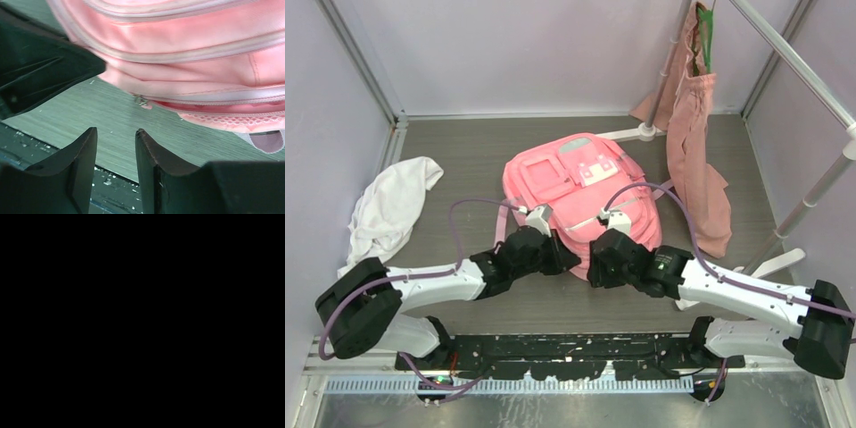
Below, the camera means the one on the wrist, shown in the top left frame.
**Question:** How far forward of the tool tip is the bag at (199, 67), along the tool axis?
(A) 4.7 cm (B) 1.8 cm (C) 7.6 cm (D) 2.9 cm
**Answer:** D

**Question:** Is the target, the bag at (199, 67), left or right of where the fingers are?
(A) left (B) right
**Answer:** B

